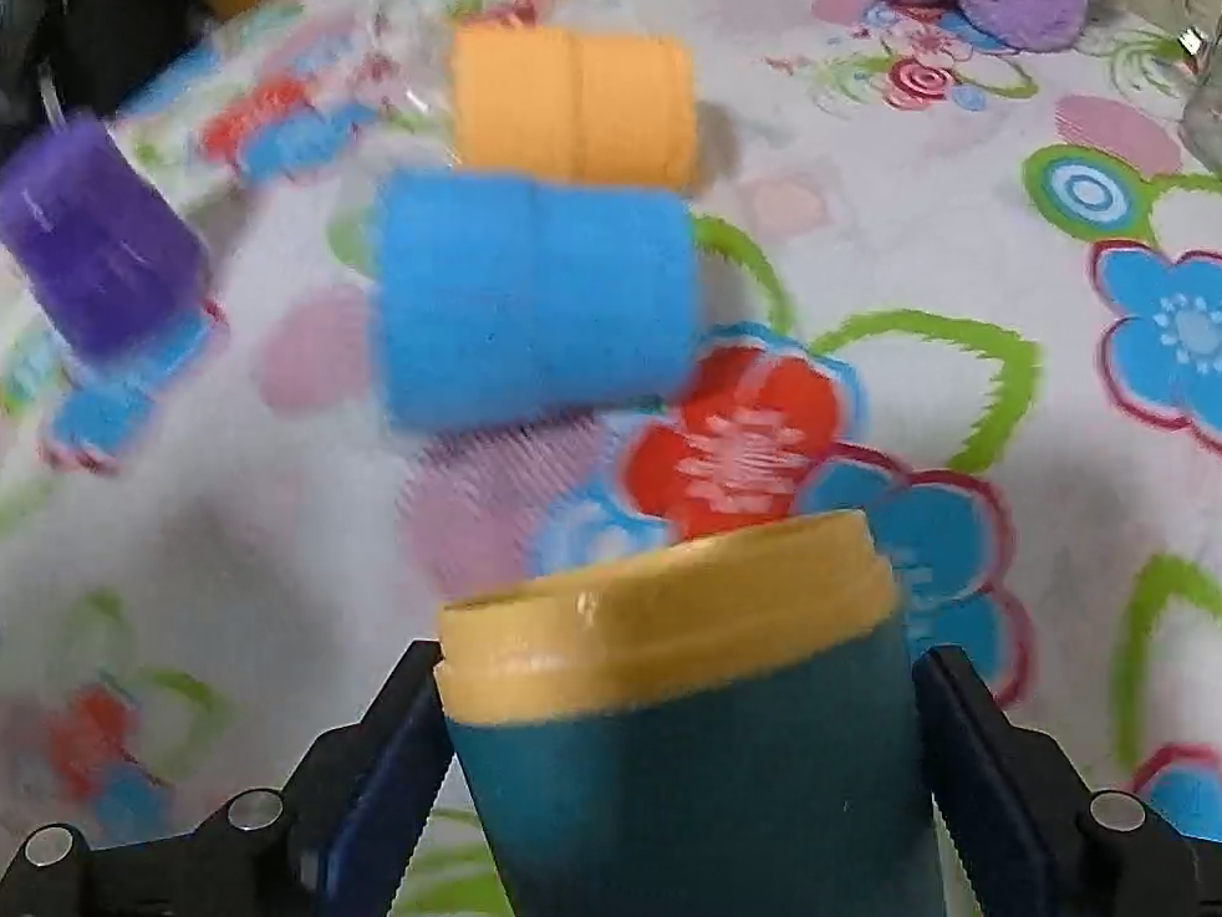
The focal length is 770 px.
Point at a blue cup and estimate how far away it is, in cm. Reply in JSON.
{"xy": [523, 300], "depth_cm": 16.0}
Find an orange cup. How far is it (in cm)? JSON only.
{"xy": [551, 103], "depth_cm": 19.4}
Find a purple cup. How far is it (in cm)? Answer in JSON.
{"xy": [108, 260], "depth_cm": 20.1}
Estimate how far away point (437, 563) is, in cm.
18.7
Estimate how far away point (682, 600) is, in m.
0.085
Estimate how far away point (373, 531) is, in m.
0.193
